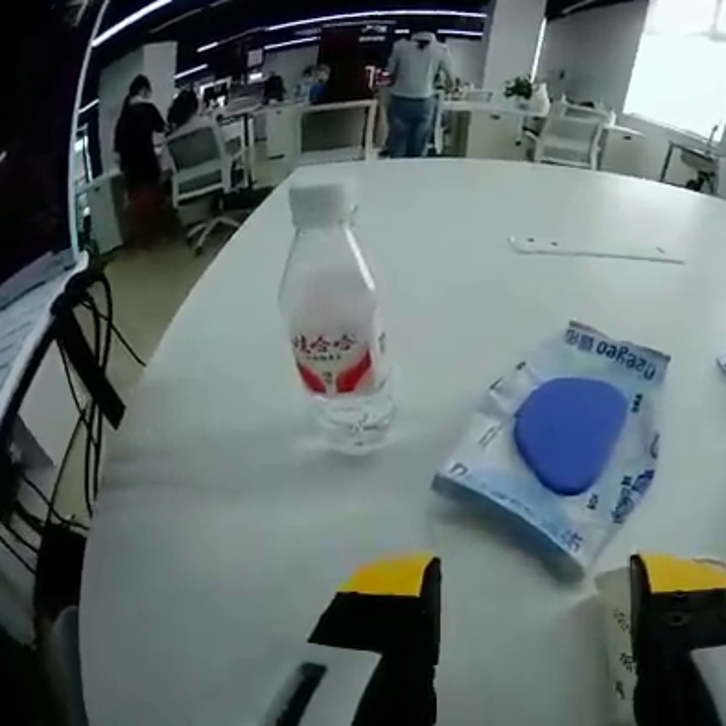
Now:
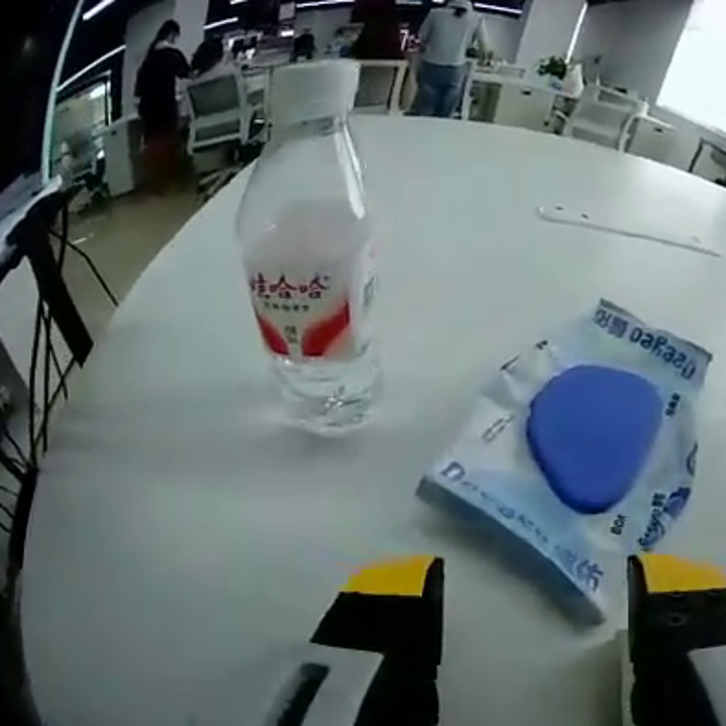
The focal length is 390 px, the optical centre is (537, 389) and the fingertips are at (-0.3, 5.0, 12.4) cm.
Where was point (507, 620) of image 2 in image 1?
[508, 580]
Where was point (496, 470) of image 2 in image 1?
[492, 467]
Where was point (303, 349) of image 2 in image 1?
[338, 387]
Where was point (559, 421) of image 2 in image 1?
[540, 425]
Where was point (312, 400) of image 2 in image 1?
[343, 426]
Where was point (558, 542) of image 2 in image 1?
[545, 517]
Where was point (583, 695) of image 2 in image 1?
[571, 636]
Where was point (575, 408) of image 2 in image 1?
[553, 414]
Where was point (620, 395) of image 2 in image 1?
[590, 399]
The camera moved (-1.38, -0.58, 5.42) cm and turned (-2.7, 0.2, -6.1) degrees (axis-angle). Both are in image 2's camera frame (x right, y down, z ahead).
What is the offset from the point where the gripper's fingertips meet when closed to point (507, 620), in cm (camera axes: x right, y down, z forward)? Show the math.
Same point in image 1: (508, 580)
Lens distortion: too large to triangulate
Depth ≈ 15.1 cm
Right of the camera ≈ -1.3 cm
Down from the camera ≈ 10.2 cm
From the fingertips = (right, down, depth) - fingertips = (-1.3, 10.2, 15.1) - (-0.3, 5.0, 12.4) = (-1.0, 5.2, 2.7) cm
Between the fingers? no
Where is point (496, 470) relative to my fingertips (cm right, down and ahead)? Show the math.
Same point in image 1: (492, 467)
Lens distortion: small
Corrected for the turn = (492, 467) rotated by (2.7, -0.2, 6.1) degrees = (484, 443)
Shift in y = 443 - 470 = -27 px
Pixels from centre = 443 - 389 = 54 px
Depth = (focal length · move down - pixels from centre · move ahead) / shift = (390 · (-0.58) - 54 · 5.42) / (-27) = (-226.2 - 292.68) / (-27) = -518.88 / (-27) = 19.2 cm
Right of the camera = (x - centre x) · depth / focal length = (496 - 537) · 19.2 / 390 = -2.0 cm
Down from the camera = (y - centre y) · depth / focal length = (470 - 389) · 19.2 / 390 = 4.0 cm
From the fingertips = (right, down, depth) - fingertips = (-2.0, 4.0, 19.2) - (-0.3, 5.0, 12.4) = (-1.7, -1.0, 6.8) cm
Between the fingers? no
